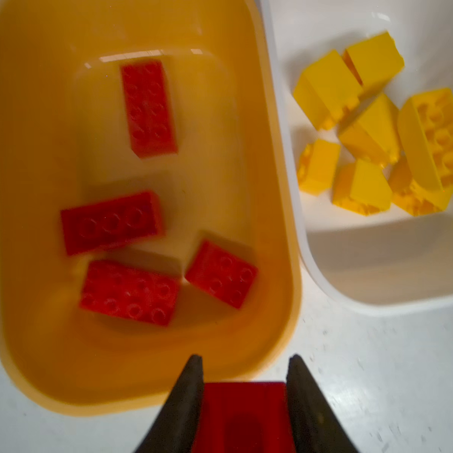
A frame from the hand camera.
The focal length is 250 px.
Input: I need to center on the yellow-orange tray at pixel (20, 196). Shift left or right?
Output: left
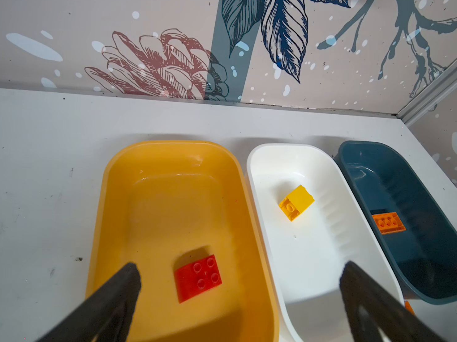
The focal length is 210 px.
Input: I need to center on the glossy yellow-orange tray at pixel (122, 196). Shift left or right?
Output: left
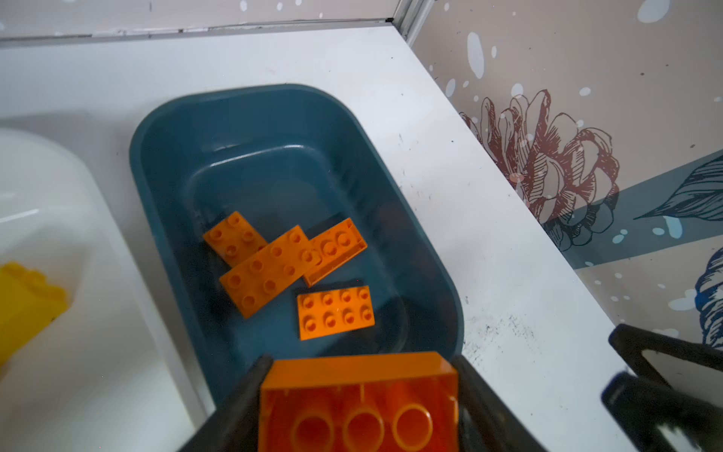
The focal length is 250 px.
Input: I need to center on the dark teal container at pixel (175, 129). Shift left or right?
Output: left
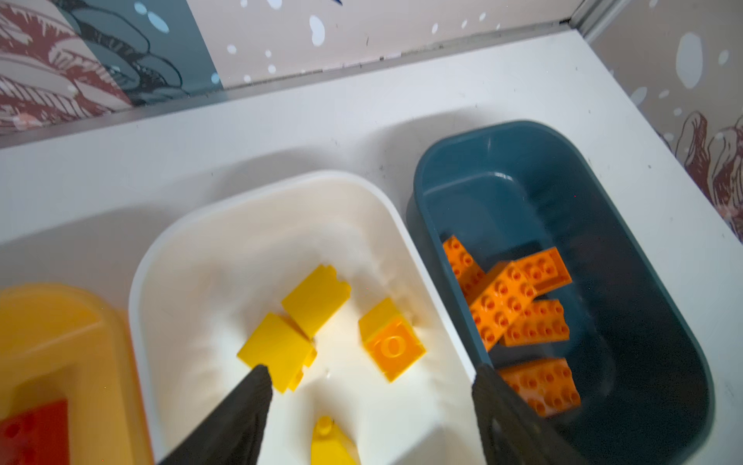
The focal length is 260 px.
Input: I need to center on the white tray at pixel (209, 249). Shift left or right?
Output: left
